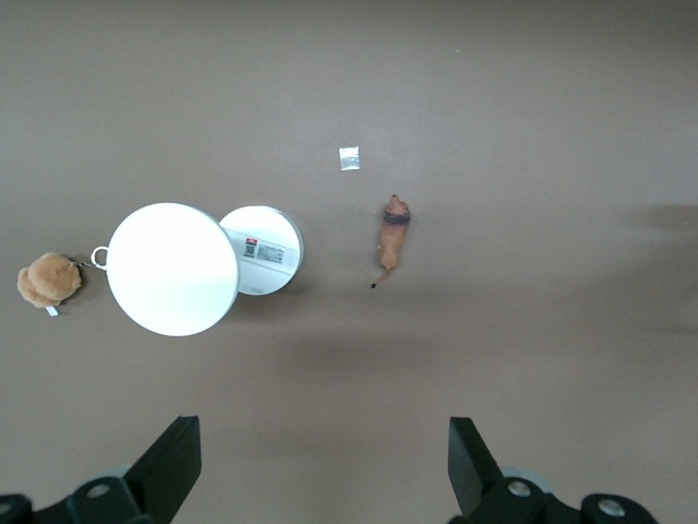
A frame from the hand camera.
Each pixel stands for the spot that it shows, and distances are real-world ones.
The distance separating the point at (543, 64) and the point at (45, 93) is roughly 0.655 m.
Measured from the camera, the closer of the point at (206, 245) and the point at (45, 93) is the point at (206, 245).
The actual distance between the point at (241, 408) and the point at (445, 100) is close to 0.515 m.
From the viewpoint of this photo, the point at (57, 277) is 0.558 m away.
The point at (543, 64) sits 0.540 m from the camera.
